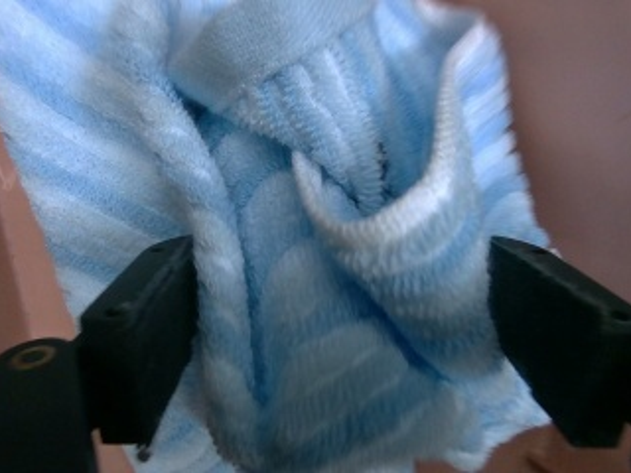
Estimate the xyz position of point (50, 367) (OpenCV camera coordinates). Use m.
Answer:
(-0.038, 0.019, 0.059)

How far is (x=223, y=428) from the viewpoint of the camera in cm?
9.0

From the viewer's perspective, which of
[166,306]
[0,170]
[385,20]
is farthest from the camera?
[0,170]

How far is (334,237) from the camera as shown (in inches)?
3.42

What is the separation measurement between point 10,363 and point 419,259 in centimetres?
7.1

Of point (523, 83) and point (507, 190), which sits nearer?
point (507, 190)

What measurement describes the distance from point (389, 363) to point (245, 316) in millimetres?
33

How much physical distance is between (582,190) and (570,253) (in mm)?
27

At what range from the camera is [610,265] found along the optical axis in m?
0.183

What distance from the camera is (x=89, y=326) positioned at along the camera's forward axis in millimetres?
64

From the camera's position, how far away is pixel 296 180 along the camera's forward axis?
9.5 centimetres

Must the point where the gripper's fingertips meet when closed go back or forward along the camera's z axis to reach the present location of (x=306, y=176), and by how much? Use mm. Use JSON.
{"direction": "back", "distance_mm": 19}

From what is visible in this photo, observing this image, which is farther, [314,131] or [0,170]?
[0,170]

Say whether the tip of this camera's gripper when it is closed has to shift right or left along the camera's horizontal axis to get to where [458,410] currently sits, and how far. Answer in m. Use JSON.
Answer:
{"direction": "right", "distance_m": 0.024}

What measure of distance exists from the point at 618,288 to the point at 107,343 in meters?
0.199

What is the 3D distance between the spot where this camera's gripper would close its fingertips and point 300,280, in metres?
0.023

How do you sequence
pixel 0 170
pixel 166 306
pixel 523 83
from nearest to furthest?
pixel 166 306, pixel 0 170, pixel 523 83

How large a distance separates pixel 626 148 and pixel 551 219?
48mm

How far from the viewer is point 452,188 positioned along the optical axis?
0.088m

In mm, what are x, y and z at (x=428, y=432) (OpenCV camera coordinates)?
(23, 40, 88)

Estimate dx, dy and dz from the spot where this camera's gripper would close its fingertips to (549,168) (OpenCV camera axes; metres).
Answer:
(0.091, -0.036, 0.067)

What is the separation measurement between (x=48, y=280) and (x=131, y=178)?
0.226 feet

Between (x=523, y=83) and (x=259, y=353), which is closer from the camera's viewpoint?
(x=259, y=353)

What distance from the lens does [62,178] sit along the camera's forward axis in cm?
10.3

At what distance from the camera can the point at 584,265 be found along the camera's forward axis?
0.595 ft

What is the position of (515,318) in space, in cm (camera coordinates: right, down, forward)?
(4.1, 1.7, 8.8)

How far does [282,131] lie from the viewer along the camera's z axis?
96 millimetres
